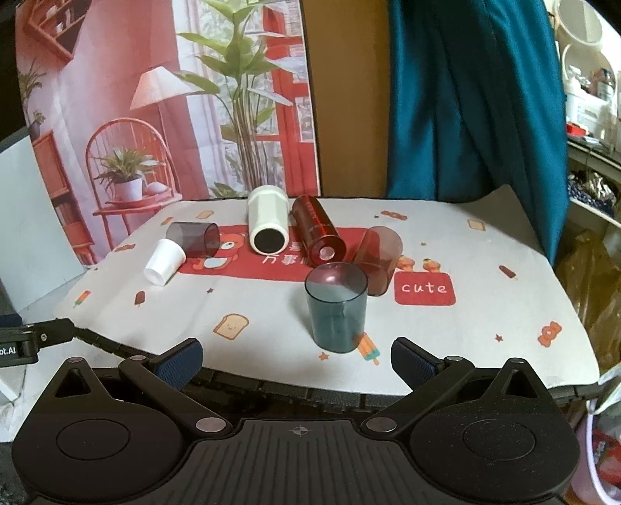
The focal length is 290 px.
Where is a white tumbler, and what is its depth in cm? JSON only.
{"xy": [268, 225], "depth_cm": 48.4}
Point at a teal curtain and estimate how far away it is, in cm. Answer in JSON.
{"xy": [465, 97], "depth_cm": 41.1}
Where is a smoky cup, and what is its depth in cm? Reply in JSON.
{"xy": [192, 240], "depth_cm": 50.7}
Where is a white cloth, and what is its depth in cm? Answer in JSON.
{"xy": [465, 310], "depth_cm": 36.0}
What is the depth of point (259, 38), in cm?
63.8
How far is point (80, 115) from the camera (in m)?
0.737
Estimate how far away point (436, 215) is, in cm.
58.8
